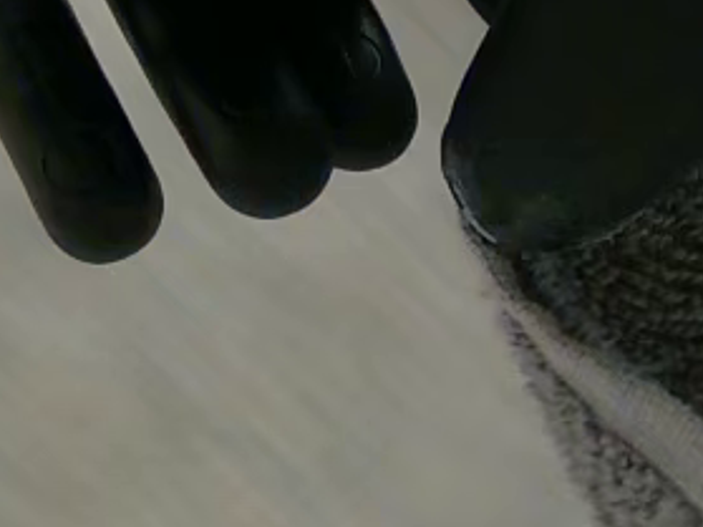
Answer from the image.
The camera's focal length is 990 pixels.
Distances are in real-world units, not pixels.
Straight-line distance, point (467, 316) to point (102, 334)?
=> About 21.5 cm
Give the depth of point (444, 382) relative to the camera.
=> About 60.0 cm
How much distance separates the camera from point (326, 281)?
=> About 58.8 cm
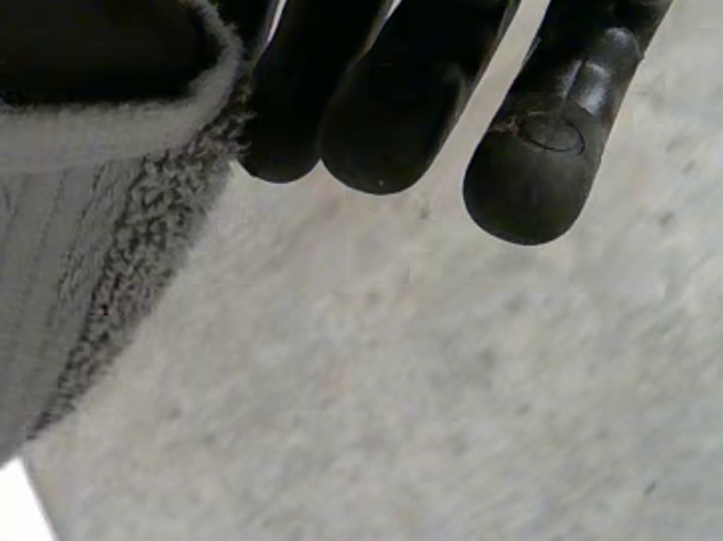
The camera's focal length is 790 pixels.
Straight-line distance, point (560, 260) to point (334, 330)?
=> About 19.0 cm
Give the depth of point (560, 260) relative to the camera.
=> About 64.0 cm
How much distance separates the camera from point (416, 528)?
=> About 62.4 cm
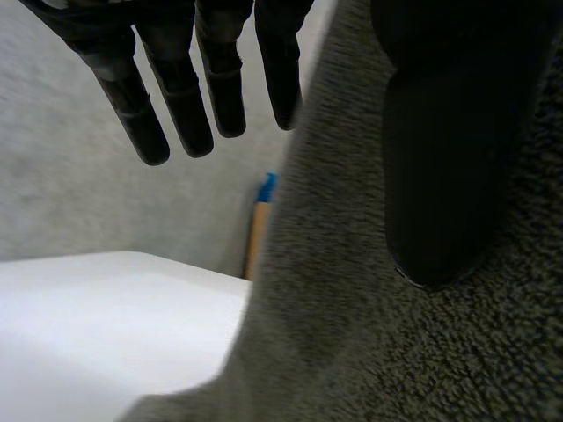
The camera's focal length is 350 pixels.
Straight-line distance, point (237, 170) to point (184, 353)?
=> About 86.5 cm
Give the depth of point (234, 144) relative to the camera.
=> About 114.1 cm
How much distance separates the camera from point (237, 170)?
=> About 119.1 cm
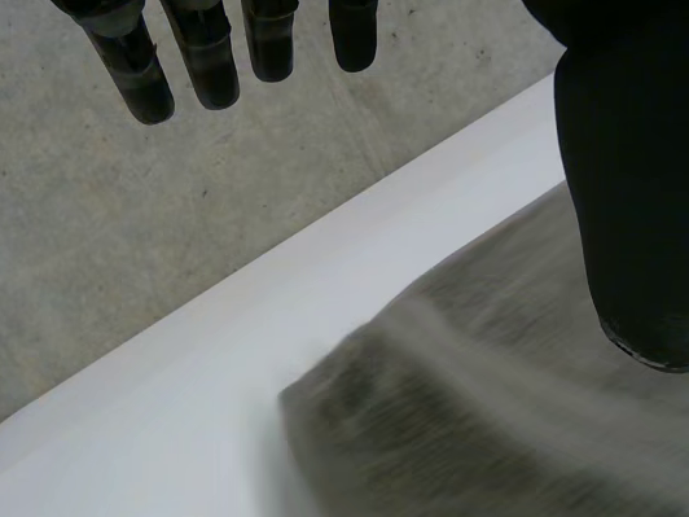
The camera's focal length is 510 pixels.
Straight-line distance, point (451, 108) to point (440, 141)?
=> About 4.9 cm
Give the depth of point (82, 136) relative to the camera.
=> About 55.8 cm
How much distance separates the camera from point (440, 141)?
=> About 70.3 cm
